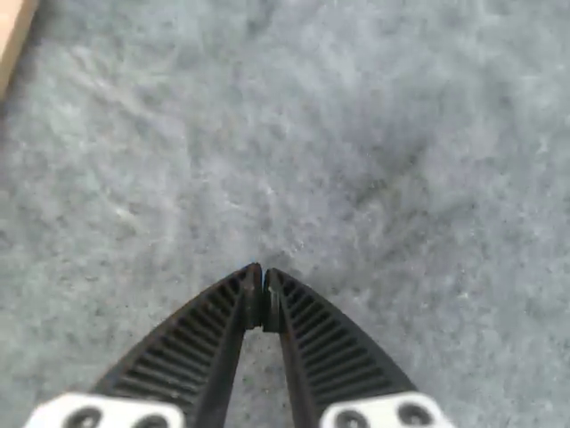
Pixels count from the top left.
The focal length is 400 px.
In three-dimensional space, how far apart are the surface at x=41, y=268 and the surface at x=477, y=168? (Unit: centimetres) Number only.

16.5

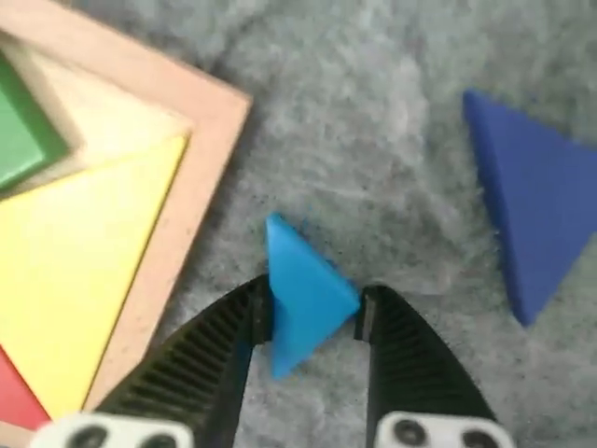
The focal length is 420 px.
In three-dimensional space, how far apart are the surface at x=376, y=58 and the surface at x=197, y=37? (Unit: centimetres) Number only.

4.2

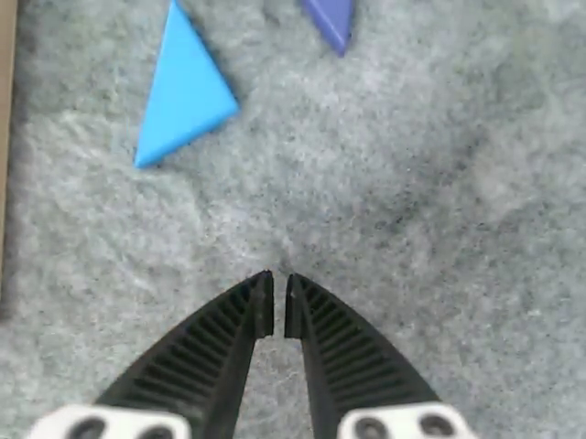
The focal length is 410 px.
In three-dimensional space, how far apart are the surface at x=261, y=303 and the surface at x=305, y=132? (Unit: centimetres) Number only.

5.4

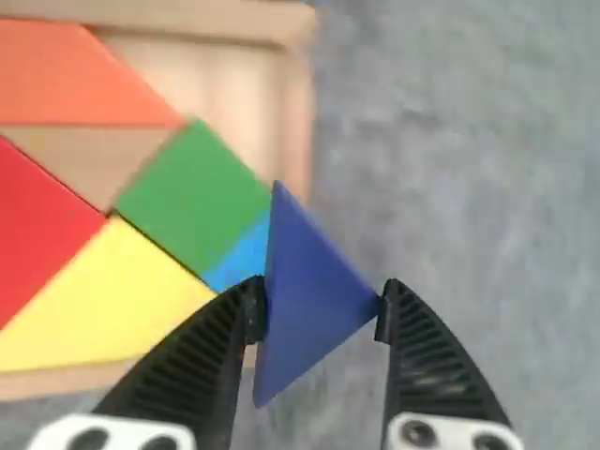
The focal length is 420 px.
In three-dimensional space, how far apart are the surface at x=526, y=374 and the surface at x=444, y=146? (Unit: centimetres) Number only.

13.9

